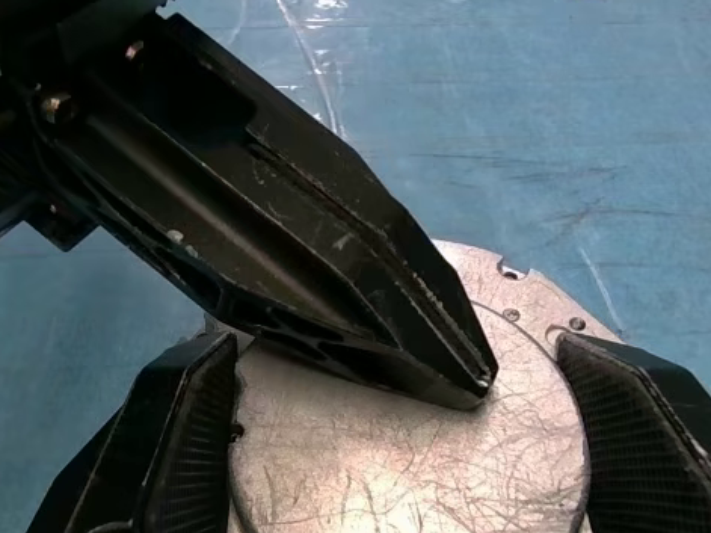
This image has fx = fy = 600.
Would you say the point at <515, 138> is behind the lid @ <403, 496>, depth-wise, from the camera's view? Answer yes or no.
Yes.

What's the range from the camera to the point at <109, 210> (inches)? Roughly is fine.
About 3in.

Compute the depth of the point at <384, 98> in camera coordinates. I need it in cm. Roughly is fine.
Maybe 21cm.

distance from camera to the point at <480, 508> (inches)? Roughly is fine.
3in, roughly.

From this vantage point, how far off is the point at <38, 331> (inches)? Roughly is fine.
That's 6in.

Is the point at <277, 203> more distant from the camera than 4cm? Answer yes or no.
Yes.

